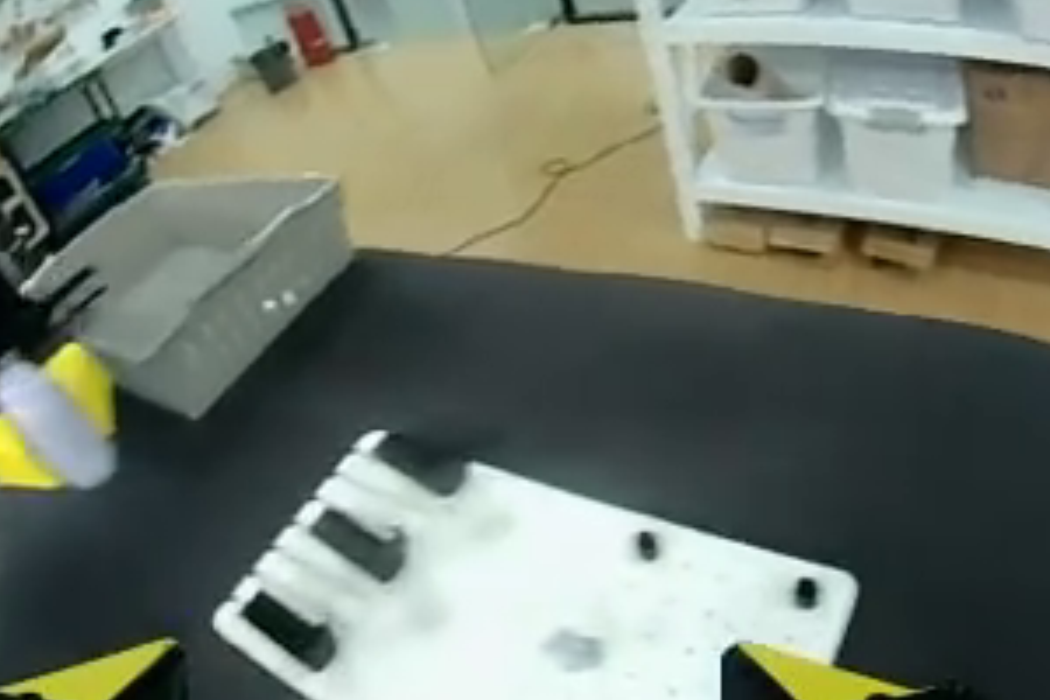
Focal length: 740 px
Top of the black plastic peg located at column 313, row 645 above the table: 4 cm
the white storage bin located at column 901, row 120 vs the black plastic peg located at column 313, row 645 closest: the black plastic peg
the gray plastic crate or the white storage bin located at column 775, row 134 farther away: the white storage bin
